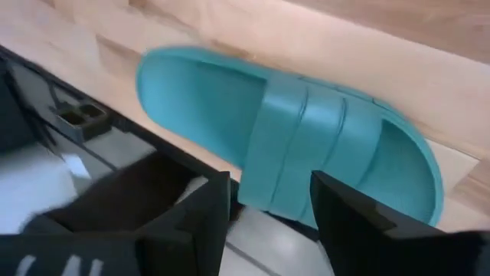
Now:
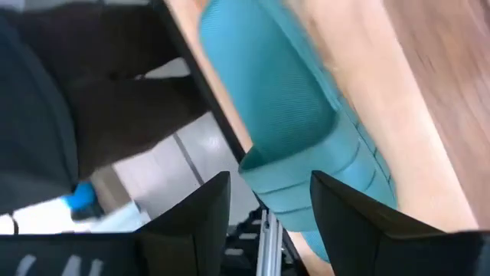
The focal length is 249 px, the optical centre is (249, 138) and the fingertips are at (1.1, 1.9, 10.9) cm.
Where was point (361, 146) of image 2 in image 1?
[312, 88]
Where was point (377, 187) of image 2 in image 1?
[362, 111]
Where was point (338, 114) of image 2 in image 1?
[269, 79]
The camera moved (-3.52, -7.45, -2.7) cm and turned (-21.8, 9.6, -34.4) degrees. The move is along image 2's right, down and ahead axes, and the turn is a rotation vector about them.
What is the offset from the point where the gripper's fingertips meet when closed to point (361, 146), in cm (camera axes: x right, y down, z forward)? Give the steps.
In image 1: (312, 88)
Lens distortion: small
Without the rotation = (312, 88) rotated by (21.8, -9.6, 34.4) degrees = (324, 26)
Shift in y = 26 − 146 = -120 px
Pixels from centre = 26 − 138 = -112 px
Depth = (focal length × move down − pixels from centre × move ahead) / shift = (249 × (-7.45) − (-112) × (-2.7)) / (-120) = (-1855.05 − 302.4) / (-120) = -2157.45 / (-120) = 18.0 cm
Right of the camera = (x − centre x) × depth / focal length = (361 − 249) × 18.0 / 249 = 8.1 cm
Down from the camera = (y − centre y) × depth / focal length = (146 − 138) × 18.0 / 249 = 0.6 cm
Offset = (right, down, depth) − fingertips = (8.1, 0.6, 18.0) − (1.1, 1.9, 10.9) = (7.0, -1.3, 7.1) cm
Between the fingers? no
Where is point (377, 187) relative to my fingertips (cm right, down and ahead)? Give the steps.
In image 1: (362, 111)
Lens distortion: small
Without the rotation = (362, 111) rotated by (21.8, -9.6, 34.4) degrees = (345, 78)
Shift in y = 78 − 187 = -109 px
Pixels from centre = 78 − 138 = -60 px
Depth = (focal length × move down − pixels from centre × move ahead) / shift = (249 × (-7.45) − (-60) × (-2.7)) / (-109) = (-1855.05 − 162) / (-109) = -2017.05 / (-109) = 18.5 cm
Right of the camera = (x − centre x) × depth / focal length = (377 − 249) × 18.5 / 249 = 9.5 cm
Down from the camera = (y − centre y) × depth / focal length = (187 − 138) × 18.5 / 249 = 3.6 cm
Offset = (right, down, depth) − fingertips = (9.5, 3.6, 18.5) − (1.1, 1.9, 10.9) = (8.4, 1.7, 7.6) cm
Between the fingers? no
